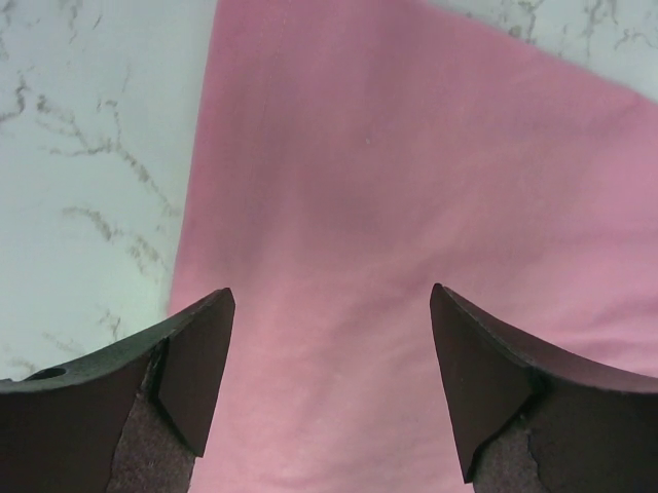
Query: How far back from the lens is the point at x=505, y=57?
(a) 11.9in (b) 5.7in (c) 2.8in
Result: b
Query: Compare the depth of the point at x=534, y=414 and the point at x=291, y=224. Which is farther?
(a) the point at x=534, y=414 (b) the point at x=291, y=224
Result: b
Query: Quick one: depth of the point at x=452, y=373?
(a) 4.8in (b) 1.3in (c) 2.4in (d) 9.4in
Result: a
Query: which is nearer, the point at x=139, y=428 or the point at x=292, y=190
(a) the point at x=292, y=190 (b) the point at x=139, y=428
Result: b
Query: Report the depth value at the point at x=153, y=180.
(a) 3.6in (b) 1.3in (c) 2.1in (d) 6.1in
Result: d
